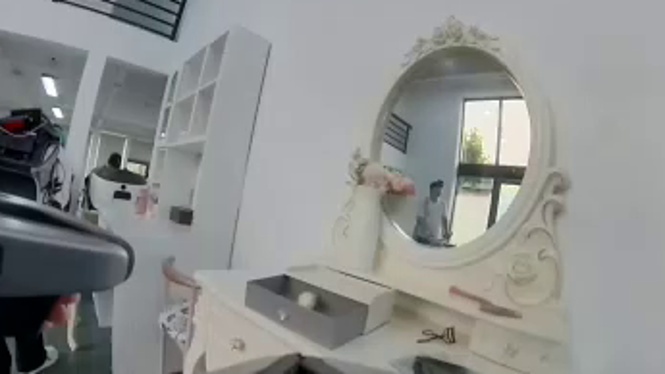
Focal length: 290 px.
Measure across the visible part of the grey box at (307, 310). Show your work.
True span ≈ 24.6 cm
Edges: (248, 288), (361, 331)
Span in pixels = √((361 - 248)² + (331 - 288)²) = 121 px
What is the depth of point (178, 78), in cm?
181.2
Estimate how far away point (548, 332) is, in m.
0.43
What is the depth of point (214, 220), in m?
1.45
